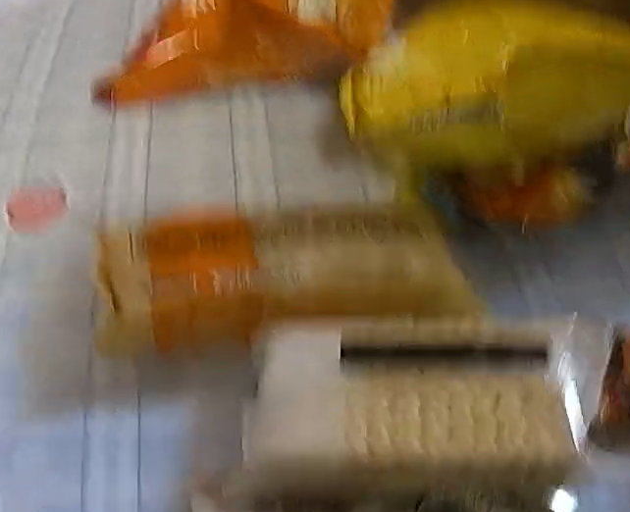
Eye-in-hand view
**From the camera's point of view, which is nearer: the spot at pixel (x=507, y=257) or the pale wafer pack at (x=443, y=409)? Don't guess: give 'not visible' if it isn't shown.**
pale wafer pack at (x=443, y=409)

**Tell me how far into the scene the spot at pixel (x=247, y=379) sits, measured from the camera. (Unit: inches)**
8.9

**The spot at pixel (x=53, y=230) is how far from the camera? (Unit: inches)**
10.4

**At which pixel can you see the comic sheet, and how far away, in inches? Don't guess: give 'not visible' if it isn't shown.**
not visible

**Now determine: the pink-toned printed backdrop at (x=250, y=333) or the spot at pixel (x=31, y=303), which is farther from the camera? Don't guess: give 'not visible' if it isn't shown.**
not visible

